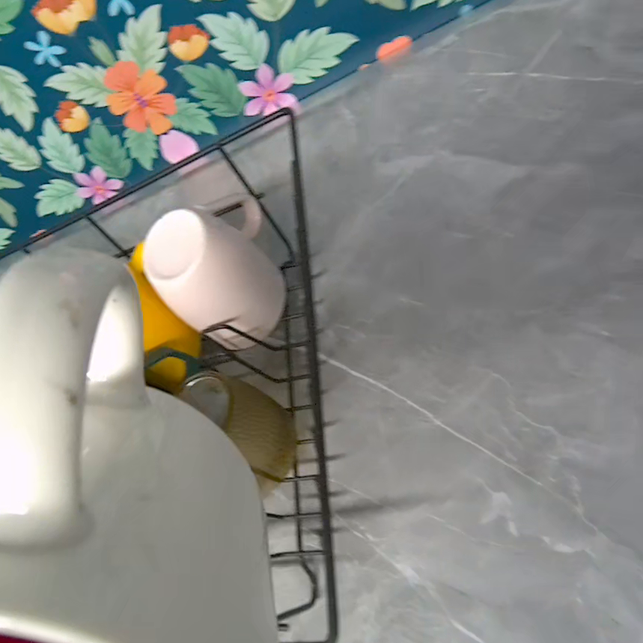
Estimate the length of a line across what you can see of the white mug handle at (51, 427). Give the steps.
True size ≈ 4.1 cm
Endpoints: (42, 544), (65, 248)
Apparent size = √((65 − 42)² + (544 − 248)²) = 297 px
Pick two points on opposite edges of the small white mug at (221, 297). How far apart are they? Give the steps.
True size ≈ 10.8 cm
Endpoints: (192, 208), (238, 349)
Apparent size = √((238 − 192)² + (349 − 208)²) = 148 px
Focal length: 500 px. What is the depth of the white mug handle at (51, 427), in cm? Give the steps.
Depth = focal length × true size / apparent size = 500 × 4.1 / 297 = 6.9 cm
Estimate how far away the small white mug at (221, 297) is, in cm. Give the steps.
Depth = focal length × true size / apparent size = 500 × 10.8 / 148 = 36.5 cm
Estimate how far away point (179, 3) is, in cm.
46.0
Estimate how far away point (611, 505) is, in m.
0.294
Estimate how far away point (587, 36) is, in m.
0.392
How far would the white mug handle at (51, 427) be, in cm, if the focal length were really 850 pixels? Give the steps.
Depth = focal length × true size / apparent size = 850 × 4.1 / 297 = 11.7 cm
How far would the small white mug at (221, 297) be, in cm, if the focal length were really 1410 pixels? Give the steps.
Depth = focal length × true size / apparent size = 1410 × 10.8 / 148 = 102.9 cm
